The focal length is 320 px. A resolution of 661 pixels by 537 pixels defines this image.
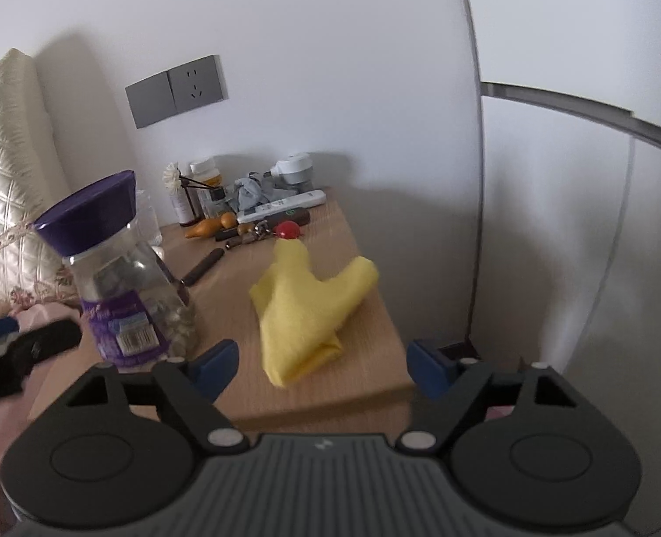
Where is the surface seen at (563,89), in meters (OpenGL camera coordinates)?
(0.312, 0.237, -0.306)

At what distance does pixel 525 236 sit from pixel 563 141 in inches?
7.75

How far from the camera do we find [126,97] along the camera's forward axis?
17.21 inches

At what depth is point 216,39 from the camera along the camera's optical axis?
1.374 feet

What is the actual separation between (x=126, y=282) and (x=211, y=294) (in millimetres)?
136

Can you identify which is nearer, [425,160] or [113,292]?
[113,292]

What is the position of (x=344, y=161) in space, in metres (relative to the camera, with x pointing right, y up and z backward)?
(0.026, 0.191, -0.567)

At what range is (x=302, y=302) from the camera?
25.8 centimetres

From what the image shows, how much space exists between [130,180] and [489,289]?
27.47 inches

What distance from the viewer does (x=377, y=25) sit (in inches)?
17.12

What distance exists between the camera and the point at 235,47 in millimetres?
433

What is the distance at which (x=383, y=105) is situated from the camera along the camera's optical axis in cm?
51.7

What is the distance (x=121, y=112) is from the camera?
0.449 metres

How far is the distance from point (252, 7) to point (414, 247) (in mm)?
560

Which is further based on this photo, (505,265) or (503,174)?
(505,265)

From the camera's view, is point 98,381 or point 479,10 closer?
point 98,381

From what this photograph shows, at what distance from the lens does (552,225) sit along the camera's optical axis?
41.6cm
